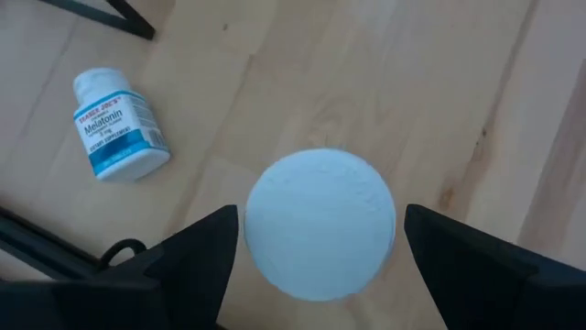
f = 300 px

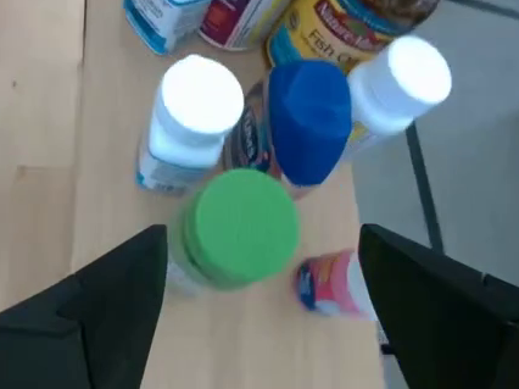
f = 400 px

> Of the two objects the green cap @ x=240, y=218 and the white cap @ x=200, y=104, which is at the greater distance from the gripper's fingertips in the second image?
white cap
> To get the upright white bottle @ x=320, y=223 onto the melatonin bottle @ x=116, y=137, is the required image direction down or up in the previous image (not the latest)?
up
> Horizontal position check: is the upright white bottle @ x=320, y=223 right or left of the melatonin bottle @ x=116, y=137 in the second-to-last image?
right
